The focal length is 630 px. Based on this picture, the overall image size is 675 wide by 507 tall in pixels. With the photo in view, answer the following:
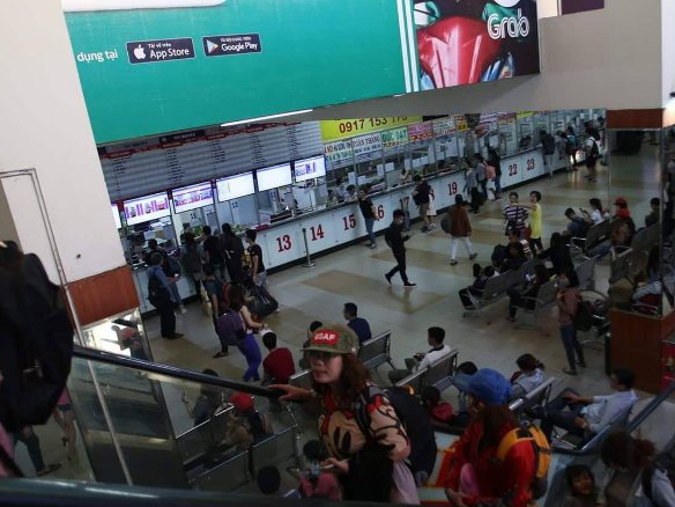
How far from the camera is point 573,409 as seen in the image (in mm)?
6043

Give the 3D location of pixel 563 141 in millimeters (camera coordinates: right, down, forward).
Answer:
(7807, -3838, 20878)

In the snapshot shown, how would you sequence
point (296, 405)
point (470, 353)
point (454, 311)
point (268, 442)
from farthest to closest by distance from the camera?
point (454, 311) → point (470, 353) → point (296, 405) → point (268, 442)

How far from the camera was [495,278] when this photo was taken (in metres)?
9.47

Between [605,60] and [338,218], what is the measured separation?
29.1ft

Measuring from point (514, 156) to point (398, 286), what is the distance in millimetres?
9377

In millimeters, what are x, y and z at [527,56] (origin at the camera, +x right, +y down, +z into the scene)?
(2314, -2385, 7405)

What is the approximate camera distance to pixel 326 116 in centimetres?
964

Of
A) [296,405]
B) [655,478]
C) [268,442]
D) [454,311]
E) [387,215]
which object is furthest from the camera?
[387,215]

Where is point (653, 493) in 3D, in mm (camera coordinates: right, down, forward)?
(1969, 1496, 3682)

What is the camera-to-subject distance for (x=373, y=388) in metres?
2.99

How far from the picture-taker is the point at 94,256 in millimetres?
4173

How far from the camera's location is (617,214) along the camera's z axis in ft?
27.0

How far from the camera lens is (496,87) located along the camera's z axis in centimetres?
805

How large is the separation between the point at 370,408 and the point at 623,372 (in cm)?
384

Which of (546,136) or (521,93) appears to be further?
(546,136)

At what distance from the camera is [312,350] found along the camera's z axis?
105 inches

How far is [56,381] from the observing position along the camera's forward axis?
186 centimetres

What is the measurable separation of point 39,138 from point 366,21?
3.39 m

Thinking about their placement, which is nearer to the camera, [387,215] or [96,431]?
[96,431]

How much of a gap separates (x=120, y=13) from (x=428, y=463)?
3.74m

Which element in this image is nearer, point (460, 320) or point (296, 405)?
point (296, 405)

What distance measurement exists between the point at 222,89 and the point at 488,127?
14.9 m
